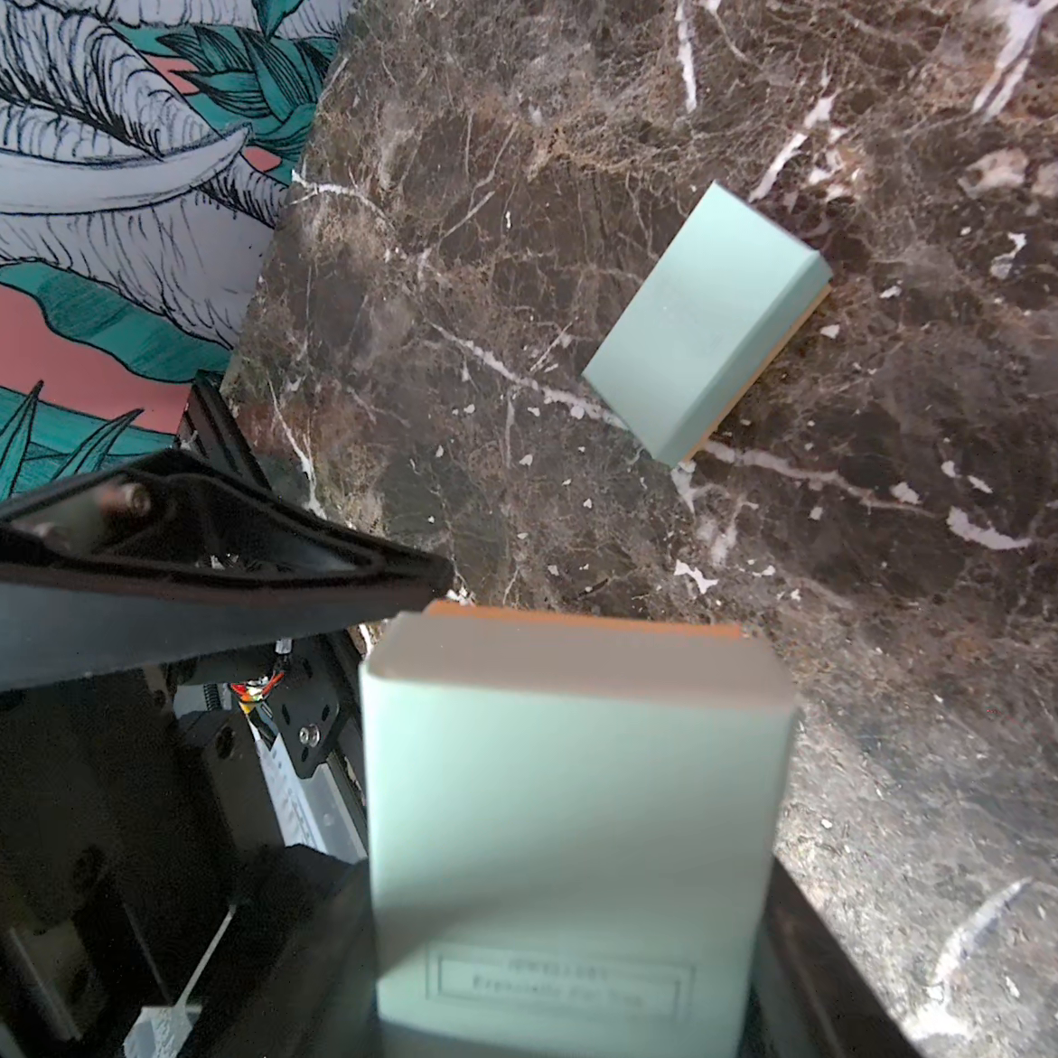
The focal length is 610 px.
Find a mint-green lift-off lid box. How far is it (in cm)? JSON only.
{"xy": [735, 285], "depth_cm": 20.8}
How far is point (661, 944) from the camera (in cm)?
7.7
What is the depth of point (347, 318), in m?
0.432
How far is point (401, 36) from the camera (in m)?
0.419
